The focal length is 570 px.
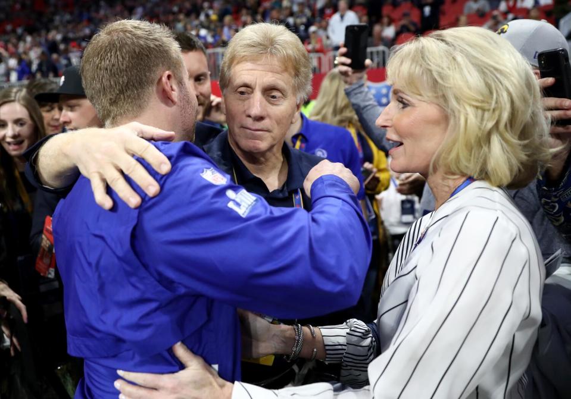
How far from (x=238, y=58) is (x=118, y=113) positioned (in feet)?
2.69

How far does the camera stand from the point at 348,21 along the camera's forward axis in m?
14.6

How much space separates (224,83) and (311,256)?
4.13 ft

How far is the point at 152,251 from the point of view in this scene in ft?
4.24

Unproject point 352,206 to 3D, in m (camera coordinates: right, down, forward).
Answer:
(0.17, 0.02, 1.46)

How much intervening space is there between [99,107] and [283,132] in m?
0.91

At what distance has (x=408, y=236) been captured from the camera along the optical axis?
1.89m

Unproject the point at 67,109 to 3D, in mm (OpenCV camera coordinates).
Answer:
(-1309, -540, 3395)

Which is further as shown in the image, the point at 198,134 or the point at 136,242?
the point at 198,134

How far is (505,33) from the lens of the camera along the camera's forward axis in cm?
240

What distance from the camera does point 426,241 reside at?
152 centimetres

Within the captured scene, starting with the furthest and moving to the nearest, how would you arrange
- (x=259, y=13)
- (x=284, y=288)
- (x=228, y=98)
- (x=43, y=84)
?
1. (x=259, y=13)
2. (x=43, y=84)
3. (x=228, y=98)
4. (x=284, y=288)

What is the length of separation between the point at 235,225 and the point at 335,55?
36.9 feet

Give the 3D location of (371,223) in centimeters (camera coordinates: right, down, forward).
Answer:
(63, 18, 418)

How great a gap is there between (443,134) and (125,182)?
34.2 inches

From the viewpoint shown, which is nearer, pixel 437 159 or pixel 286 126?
pixel 437 159

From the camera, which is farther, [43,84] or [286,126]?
[43,84]

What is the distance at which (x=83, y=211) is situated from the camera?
55.9 inches

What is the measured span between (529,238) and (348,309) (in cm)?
131

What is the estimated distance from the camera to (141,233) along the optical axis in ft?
4.27

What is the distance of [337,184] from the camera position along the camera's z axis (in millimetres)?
1545

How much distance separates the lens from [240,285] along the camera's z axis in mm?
1295

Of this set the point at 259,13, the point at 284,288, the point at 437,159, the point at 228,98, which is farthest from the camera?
the point at 259,13
